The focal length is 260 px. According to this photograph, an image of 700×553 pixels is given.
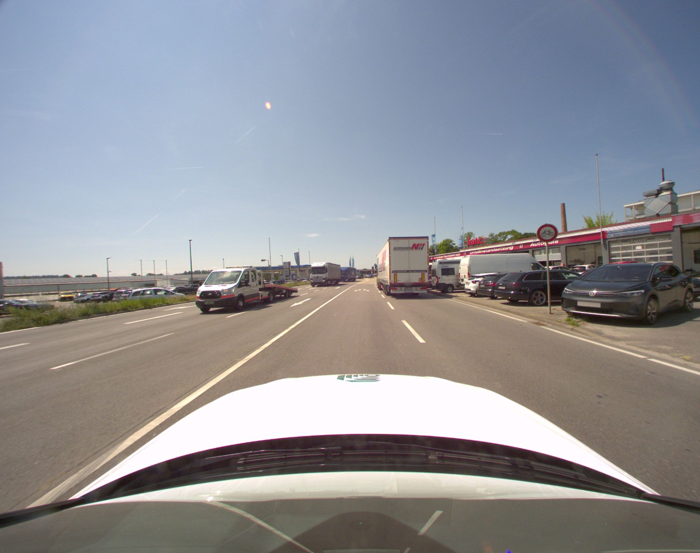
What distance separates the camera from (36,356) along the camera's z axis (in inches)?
227

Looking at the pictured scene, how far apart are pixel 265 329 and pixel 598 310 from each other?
379 inches

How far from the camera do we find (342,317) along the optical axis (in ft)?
31.7

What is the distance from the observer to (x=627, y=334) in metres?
6.04

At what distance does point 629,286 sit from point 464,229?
129 ft

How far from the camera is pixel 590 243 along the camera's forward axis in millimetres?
27140

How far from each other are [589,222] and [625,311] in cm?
5021

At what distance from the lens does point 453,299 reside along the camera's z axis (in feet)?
49.8

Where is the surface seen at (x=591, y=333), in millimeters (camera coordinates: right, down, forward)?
(5651, 1369, 6245)

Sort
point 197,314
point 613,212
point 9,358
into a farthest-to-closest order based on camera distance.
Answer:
point 613,212 > point 197,314 > point 9,358

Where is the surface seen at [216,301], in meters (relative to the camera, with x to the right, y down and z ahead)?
(-6.55, 1.26, 12.40)

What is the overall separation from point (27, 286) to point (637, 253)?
382 feet

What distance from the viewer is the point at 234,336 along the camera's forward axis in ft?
22.5

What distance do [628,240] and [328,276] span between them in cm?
3686

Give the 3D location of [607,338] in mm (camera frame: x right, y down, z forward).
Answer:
(5705, 1406, 5911)

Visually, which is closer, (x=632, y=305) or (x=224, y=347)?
(x=224, y=347)

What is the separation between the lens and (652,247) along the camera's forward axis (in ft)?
87.9

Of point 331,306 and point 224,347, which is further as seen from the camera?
point 331,306

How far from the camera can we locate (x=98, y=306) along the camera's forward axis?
511 inches

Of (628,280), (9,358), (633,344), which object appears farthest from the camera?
(628,280)

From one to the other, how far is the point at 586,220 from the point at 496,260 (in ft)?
129

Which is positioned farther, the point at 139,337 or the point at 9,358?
the point at 139,337

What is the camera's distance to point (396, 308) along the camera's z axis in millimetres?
11887
